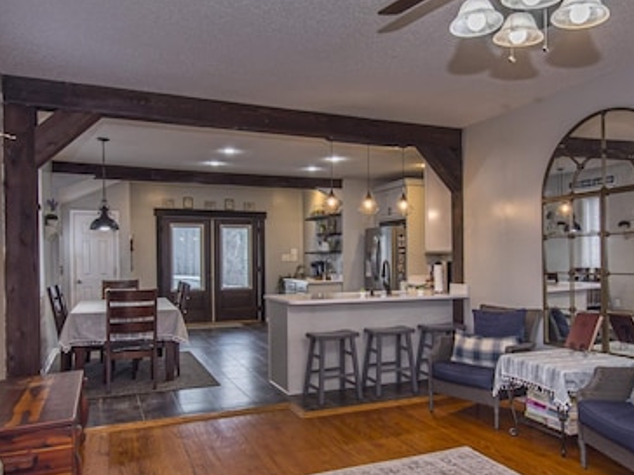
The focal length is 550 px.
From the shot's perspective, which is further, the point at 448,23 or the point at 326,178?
the point at 326,178

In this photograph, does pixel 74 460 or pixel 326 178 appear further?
pixel 326 178

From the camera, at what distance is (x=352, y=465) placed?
3462 mm

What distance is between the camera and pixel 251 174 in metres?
9.33

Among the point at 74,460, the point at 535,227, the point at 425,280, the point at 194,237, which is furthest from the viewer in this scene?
the point at 194,237

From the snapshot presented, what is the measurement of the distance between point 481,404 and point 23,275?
3.69m

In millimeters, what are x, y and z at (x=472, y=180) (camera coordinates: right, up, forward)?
(1605, 588, 5580)

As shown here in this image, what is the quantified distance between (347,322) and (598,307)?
7.43ft

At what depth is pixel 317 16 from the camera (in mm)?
3106

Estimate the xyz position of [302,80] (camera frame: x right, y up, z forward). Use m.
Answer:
(-0.10, 1.17, 4.22)

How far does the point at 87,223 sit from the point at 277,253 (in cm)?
330

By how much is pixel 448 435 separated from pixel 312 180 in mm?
6413

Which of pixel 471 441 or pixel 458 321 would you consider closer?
pixel 471 441

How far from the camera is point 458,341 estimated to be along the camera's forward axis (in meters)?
4.55

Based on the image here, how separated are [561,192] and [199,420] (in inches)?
137

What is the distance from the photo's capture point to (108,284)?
7711 millimetres

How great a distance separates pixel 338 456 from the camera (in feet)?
11.9

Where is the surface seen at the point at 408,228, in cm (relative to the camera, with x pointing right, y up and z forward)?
(131, 12, 778)

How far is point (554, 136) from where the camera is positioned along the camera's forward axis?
4.51m

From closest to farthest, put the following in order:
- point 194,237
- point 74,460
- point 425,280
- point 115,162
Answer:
point 74,460
point 425,280
point 115,162
point 194,237

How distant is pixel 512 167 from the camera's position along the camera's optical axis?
5004mm

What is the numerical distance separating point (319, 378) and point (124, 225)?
568 centimetres

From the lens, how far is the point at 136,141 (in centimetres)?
679
